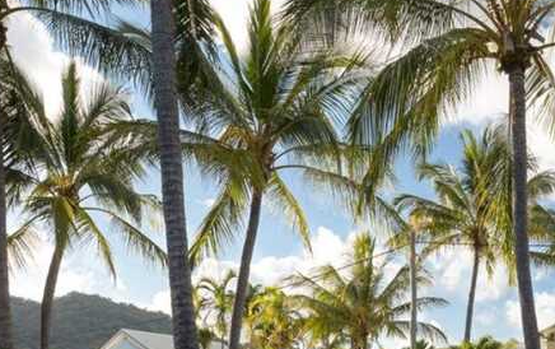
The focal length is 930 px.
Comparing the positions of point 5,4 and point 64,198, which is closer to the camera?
point 5,4

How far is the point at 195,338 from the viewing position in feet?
38.5

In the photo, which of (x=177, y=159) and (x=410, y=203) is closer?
(x=177, y=159)

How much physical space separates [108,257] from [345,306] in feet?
60.1

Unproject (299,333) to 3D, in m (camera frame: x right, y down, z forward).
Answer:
(0.97, 6.82, 39.86)

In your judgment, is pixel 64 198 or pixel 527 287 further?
pixel 64 198

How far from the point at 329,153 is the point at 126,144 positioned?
4173mm

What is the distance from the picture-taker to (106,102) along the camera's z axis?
21.1m

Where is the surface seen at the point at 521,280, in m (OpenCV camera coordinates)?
(3.58, 1.56, 13.36)

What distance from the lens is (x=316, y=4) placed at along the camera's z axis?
1363cm

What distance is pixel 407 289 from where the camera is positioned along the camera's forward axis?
1575 inches

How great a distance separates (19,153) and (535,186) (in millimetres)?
18857

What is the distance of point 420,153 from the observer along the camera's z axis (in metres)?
15.1

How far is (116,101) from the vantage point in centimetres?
2143

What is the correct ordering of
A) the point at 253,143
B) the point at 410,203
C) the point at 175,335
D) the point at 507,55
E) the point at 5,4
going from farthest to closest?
the point at 410,203 > the point at 253,143 > the point at 5,4 > the point at 507,55 > the point at 175,335

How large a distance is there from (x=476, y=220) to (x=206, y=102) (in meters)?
17.7

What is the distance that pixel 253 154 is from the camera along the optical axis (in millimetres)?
19110

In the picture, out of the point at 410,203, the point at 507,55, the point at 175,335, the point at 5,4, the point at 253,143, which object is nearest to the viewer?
the point at 175,335

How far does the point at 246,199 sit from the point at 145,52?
3.88 metres

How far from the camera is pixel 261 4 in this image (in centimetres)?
2003

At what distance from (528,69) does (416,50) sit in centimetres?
252

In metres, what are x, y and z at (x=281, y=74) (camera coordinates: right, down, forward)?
(0.10, -2.09, 19.59)

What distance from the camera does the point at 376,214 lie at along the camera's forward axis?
21.5m
